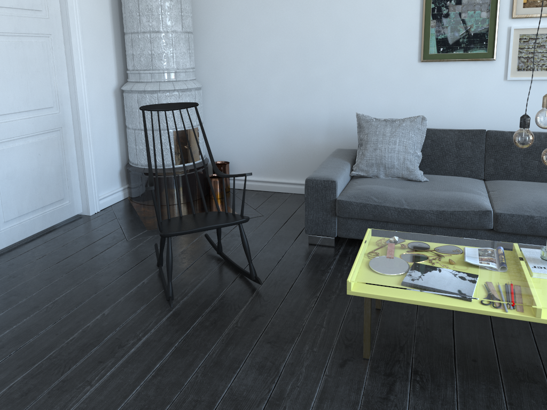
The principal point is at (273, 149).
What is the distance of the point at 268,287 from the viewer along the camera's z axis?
2.70m

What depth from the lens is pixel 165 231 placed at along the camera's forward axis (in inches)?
99.5

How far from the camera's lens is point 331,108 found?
4202 millimetres

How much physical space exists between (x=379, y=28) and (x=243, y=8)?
1.24 m

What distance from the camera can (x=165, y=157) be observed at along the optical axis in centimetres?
413

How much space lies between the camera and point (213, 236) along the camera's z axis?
11.4ft

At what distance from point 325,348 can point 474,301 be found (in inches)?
27.4

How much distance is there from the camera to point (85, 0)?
12.6 ft

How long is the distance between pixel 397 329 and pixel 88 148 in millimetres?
2844

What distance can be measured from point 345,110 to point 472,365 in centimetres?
252

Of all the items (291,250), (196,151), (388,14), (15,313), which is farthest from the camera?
(196,151)

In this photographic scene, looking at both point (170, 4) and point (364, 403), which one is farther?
point (170, 4)

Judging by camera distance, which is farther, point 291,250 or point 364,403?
point 291,250

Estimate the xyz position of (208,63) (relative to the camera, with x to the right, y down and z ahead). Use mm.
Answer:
(-622, -822, 4509)

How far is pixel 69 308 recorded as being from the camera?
8.26ft

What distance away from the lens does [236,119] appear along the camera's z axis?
453 cm

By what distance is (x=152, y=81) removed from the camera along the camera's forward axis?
404 cm

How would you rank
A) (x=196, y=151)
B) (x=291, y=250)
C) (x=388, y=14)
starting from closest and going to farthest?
(x=291, y=250), (x=388, y=14), (x=196, y=151)

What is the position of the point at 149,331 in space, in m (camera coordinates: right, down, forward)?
(-0.60, 0.89, 2.30)

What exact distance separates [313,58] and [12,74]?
2.37 metres

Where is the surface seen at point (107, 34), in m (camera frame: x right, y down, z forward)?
(-1.45, -1.00, 4.11)

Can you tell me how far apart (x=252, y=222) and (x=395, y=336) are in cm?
173

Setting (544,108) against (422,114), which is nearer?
(544,108)
